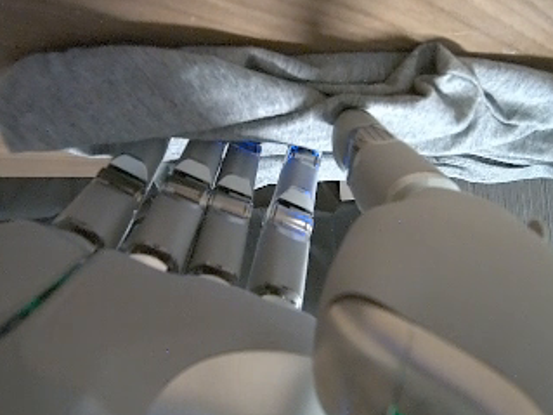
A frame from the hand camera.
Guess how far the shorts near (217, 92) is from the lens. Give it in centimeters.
About 10.6 centimeters
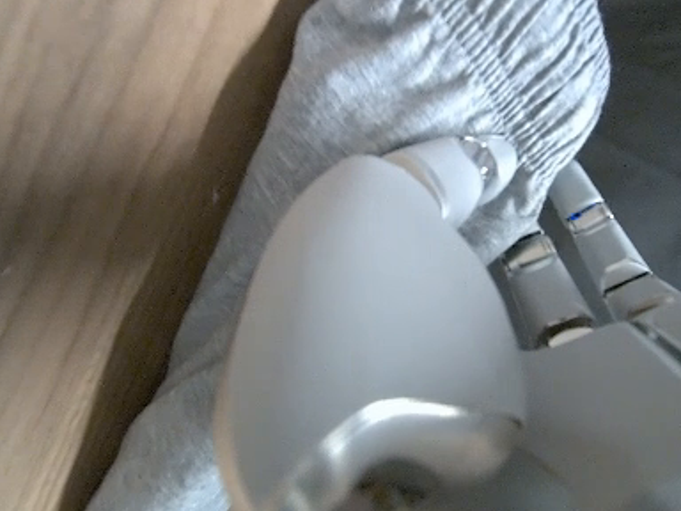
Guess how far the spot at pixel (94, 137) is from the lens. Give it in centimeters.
About 10.2 centimeters
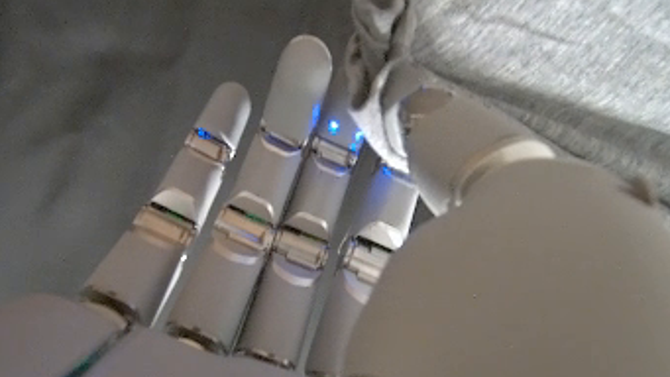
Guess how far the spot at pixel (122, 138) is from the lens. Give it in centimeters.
About 31.6 centimeters
